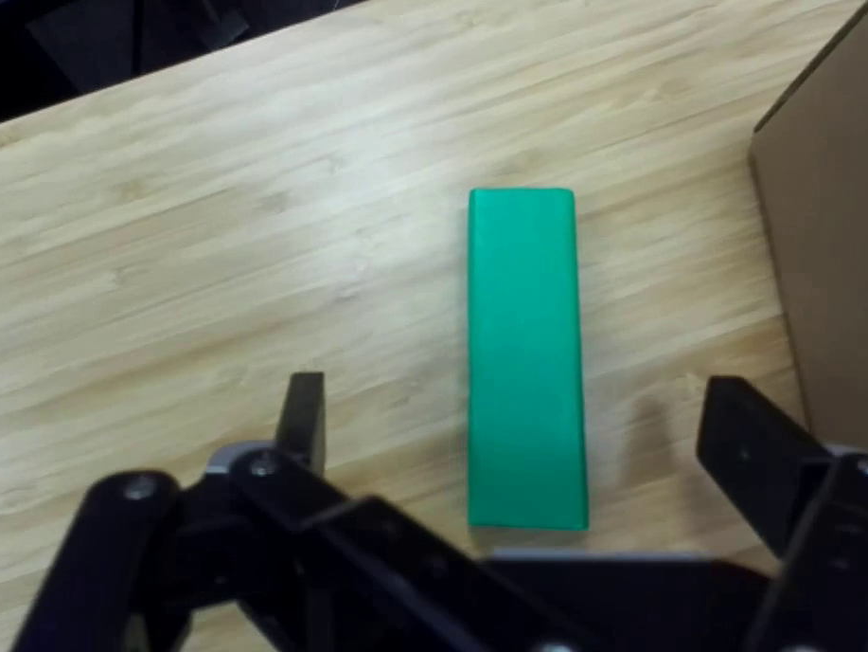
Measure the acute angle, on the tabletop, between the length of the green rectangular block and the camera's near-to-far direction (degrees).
roughly 0°

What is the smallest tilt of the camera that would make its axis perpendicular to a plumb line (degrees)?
roughly 77°

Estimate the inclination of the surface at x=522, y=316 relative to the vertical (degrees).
roughly 88°

